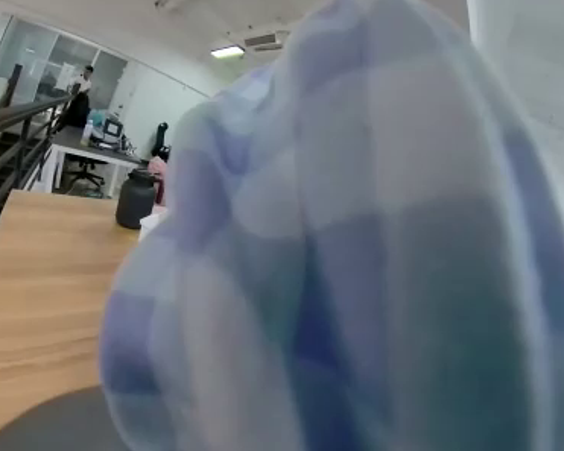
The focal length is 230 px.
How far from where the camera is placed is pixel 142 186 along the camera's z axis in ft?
2.706

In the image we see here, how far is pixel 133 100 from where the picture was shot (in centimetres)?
437.6

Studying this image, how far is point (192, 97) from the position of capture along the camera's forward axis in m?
5.111

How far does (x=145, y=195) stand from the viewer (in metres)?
0.831

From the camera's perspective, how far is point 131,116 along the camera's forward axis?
4.486 m

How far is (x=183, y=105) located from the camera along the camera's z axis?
5071mm

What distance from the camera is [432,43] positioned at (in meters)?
0.060

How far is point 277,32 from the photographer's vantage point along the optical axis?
2737mm

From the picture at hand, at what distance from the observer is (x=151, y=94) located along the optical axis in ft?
14.990
